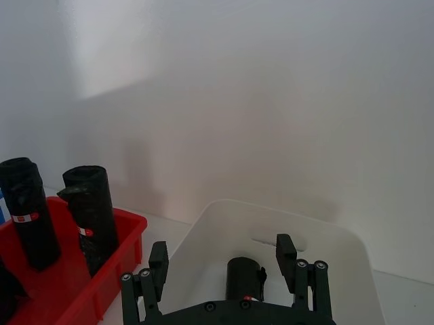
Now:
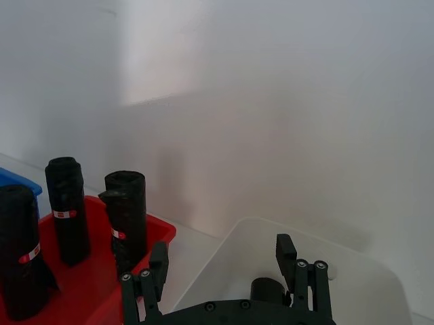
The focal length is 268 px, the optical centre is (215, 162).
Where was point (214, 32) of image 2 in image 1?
[164, 15]
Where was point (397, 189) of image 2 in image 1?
[356, 157]
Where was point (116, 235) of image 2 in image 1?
[83, 233]
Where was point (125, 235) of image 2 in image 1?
[92, 232]
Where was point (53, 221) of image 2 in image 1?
[13, 226]
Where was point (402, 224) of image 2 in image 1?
[363, 190]
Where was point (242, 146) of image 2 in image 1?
[206, 130]
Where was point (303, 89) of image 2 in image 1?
[259, 67]
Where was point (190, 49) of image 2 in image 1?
[142, 34]
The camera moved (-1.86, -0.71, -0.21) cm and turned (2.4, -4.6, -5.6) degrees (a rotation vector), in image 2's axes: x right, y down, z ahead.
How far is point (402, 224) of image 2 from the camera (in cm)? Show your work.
In image 1: (363, 190)
Lens distortion: small
Without the rotation = (363, 190) rotated by (-2.4, 4.6, 5.6) degrees = (389, 219)
Disparity in x = 389 - 402 = -13 px
Pixels from centre = 389 - 215 = 174 px
Depth = (focal length * move right - pixels from centre * move ahead) / disparity = (268 * (-1.86) - 174 * (-0.21)) / (-13) = (-498.48 - (-36.54)) / (-13) = -461.94 / (-13) = 35.5 cm
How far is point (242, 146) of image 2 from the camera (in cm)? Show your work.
In image 1: (206, 130)
Lens distortion: small
Without the rotation = (206, 130) rotated by (-2.4, 4.6, 5.6) degrees = (230, 142)
Disparity in x = 230 - 242 = -12 px
Pixels from centre = 230 - 215 = 15 px
Depth = (focal length * move right - pixels from centre * move ahead) / disparity = (268 * (-1.86) - 15 * (-0.21)) / (-12) = (-498.48 - (-3.15)) / (-12) = -495.33 / (-12) = 41.3 cm
